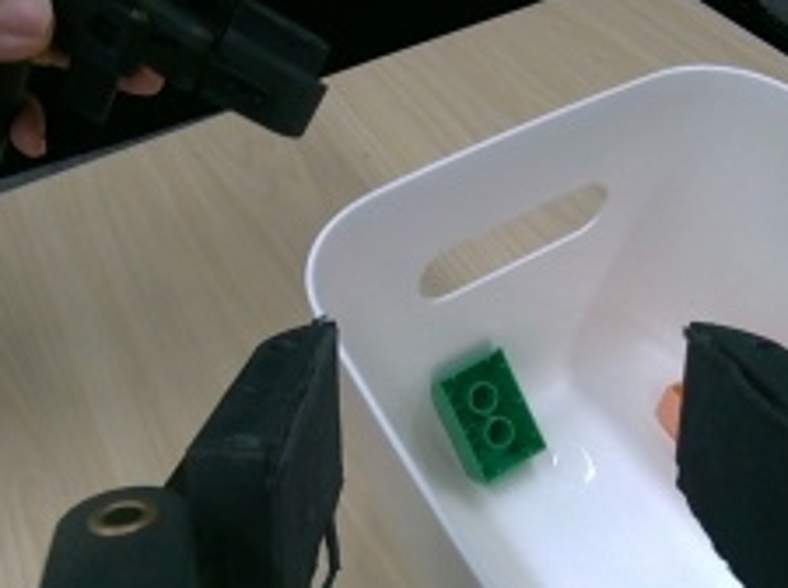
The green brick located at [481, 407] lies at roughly 31.0 centimeters from the camera.
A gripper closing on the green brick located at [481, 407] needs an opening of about 3.4 centimeters.
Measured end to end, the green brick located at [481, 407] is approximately 5.0 centimeters.
